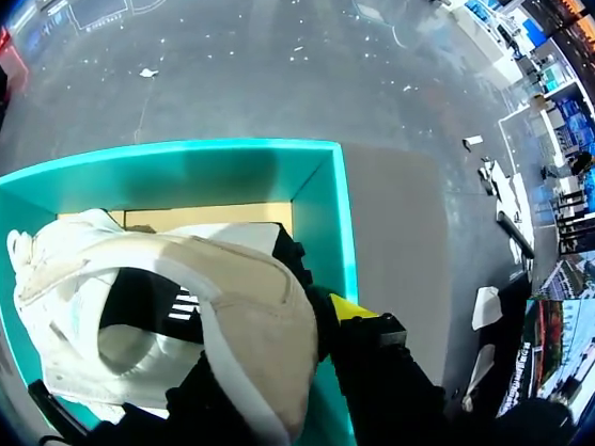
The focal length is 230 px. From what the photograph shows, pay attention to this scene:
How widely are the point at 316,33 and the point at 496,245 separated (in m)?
2.347

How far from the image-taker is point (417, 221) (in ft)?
1.068

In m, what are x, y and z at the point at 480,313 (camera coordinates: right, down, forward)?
(1.458, 0.750, 1.276)

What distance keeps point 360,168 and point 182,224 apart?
0.818ft

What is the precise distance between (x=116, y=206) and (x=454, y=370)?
2.079 m

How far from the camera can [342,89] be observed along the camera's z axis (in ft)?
4.156

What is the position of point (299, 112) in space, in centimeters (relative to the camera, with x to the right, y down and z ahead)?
(0.8, -62.1, 117.0)

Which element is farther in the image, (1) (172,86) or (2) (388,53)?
(2) (388,53)

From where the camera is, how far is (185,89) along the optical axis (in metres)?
1.030

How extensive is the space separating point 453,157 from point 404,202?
1.598 meters

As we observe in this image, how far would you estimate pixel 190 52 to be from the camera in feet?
3.469

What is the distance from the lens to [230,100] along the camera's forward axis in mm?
1086

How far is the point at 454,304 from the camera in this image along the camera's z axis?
1215mm

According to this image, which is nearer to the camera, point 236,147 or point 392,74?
point 236,147

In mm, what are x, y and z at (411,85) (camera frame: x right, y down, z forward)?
(938, -1131, 1449)

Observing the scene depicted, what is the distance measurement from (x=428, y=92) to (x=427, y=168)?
70.90 inches

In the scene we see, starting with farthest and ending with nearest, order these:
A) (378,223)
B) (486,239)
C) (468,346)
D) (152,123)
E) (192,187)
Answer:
(486,239) > (468,346) > (152,123) > (378,223) > (192,187)

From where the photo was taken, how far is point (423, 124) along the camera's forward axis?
139.5 cm

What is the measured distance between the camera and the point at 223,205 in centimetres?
25.1

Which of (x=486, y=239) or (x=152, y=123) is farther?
(x=486, y=239)

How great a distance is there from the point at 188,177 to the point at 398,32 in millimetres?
2718

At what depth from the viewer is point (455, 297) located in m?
1.226

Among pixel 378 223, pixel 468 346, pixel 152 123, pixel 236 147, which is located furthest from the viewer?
pixel 468 346
